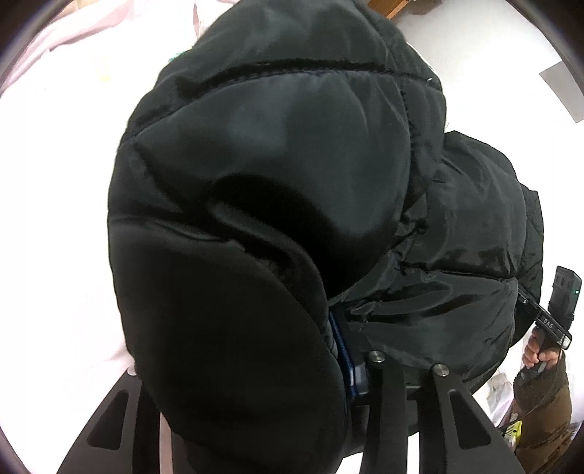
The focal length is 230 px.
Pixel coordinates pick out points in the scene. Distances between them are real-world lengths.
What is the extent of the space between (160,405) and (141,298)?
0.114ft

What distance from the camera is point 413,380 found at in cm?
6.6

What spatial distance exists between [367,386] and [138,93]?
0.714 ft

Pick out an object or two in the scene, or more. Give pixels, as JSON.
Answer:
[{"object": "black quilted puffer jacket", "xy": [292, 204]}]

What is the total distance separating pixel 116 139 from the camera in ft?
0.327

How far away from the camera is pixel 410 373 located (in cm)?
6.9

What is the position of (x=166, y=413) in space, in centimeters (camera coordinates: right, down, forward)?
(-3.7, 4.7, 4.8)

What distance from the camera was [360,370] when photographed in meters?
0.070

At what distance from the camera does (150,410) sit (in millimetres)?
50

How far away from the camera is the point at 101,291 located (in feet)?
0.297

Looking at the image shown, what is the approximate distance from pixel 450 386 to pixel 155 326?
0.101 meters

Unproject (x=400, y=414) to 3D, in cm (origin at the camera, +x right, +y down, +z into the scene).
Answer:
(3.3, 4.7, 4.9)

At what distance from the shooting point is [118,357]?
87 millimetres

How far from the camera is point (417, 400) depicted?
59 mm

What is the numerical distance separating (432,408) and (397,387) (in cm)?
1.6
